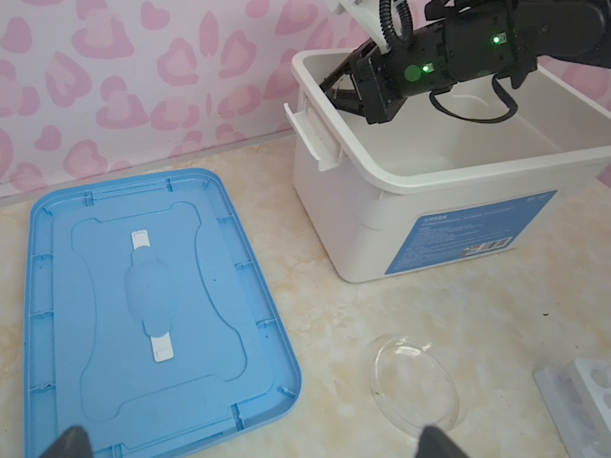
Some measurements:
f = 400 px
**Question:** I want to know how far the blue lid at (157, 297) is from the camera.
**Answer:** ~16.4 in.

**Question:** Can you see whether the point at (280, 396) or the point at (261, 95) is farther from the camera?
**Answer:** The point at (261, 95).

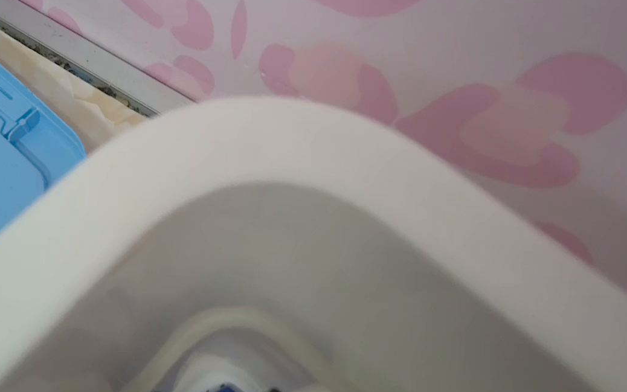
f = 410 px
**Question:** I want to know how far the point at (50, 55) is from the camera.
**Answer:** ~9.9 in.

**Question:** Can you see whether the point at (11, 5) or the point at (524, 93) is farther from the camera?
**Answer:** The point at (11, 5).

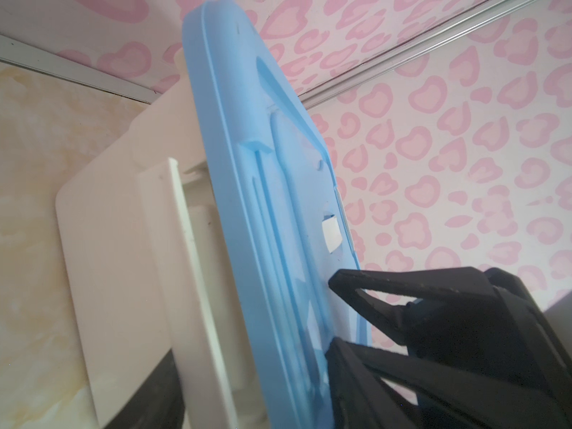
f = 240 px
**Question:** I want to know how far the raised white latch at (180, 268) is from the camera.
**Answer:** ~2.9 in.

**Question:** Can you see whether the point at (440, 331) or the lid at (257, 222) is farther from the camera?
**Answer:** The point at (440, 331).

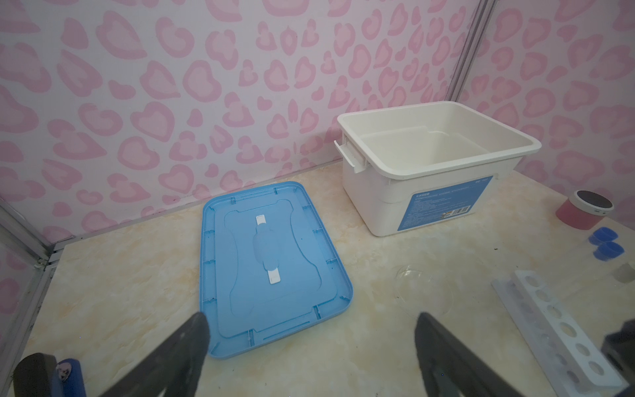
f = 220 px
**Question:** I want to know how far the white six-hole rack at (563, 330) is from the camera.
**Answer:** ~11.9 in.

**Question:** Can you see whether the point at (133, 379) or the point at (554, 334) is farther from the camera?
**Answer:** The point at (554, 334).

